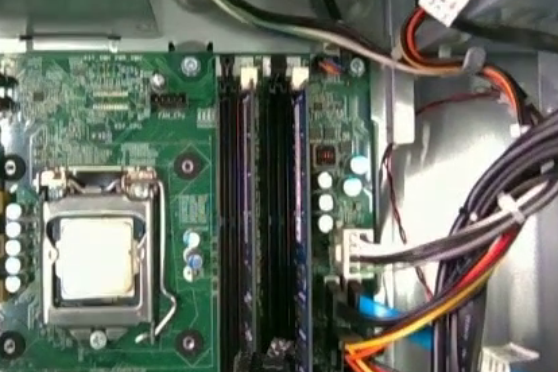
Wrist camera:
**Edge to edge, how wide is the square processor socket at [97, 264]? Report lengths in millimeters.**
33 millimeters

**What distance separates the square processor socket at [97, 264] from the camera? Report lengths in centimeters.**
22.2 centimeters

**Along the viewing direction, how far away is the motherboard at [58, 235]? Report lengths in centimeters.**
22.2 centimeters

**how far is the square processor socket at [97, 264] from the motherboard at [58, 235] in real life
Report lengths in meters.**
0.020 meters

